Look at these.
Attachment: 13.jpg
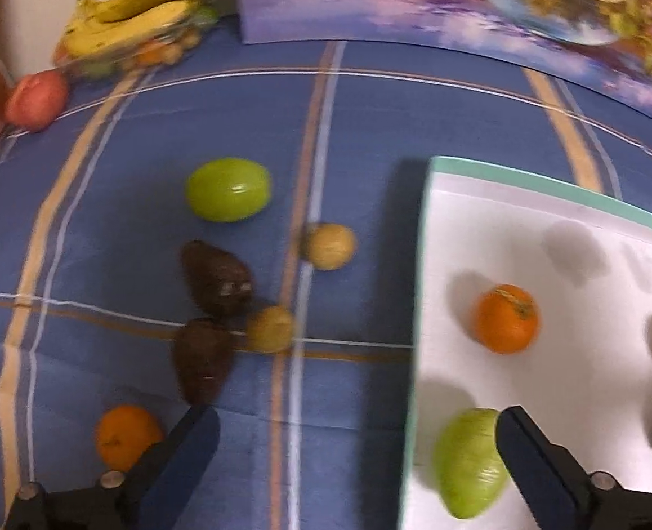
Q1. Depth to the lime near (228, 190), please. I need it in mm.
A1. 187 millimetres.

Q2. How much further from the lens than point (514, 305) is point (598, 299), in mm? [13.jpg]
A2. 28 millimetres.

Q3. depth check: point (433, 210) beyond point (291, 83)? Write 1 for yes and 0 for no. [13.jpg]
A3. 0

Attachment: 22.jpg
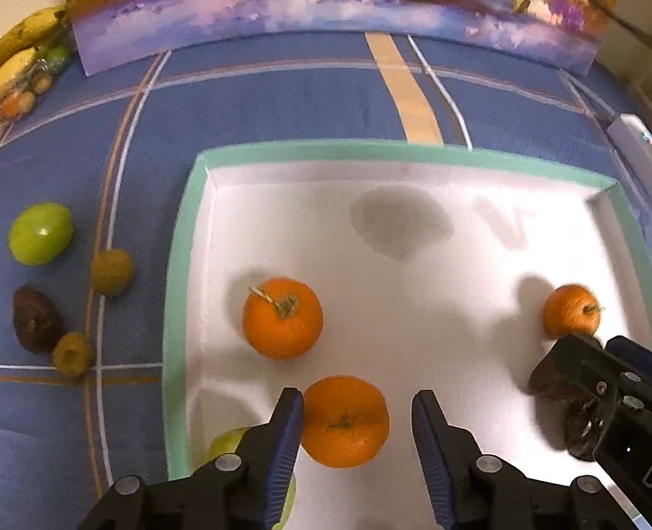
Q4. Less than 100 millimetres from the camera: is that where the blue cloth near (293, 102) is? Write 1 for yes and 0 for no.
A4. 0

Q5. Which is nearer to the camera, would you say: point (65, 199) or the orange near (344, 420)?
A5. The orange near (344, 420).

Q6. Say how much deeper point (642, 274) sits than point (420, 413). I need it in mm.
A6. 76 millimetres.

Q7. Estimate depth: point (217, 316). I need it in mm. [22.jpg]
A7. 164 millimetres.

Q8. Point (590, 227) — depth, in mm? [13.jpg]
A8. 195 millimetres.

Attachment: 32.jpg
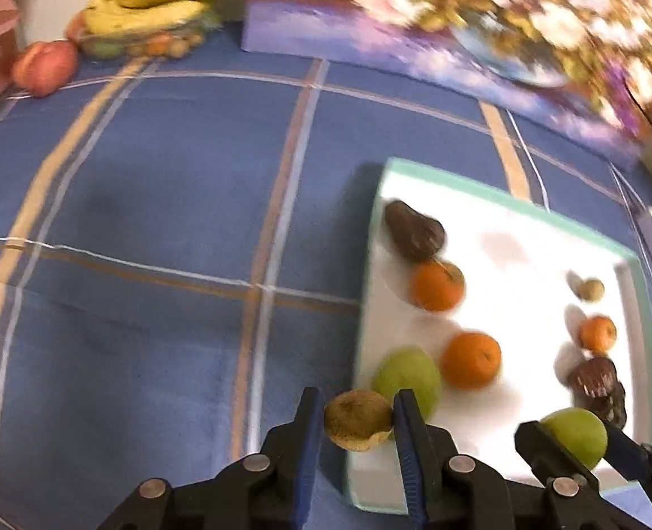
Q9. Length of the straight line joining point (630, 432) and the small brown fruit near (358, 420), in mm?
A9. 296 millimetres.

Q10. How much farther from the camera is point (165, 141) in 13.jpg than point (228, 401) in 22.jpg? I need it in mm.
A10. 95 millimetres.

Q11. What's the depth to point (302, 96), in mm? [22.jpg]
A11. 230 millimetres.

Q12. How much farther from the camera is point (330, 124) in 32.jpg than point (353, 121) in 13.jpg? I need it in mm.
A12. 57 millimetres.

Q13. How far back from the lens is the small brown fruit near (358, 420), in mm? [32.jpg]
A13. 111 millimetres.

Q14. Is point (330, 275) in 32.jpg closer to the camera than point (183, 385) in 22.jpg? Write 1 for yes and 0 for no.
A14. 0

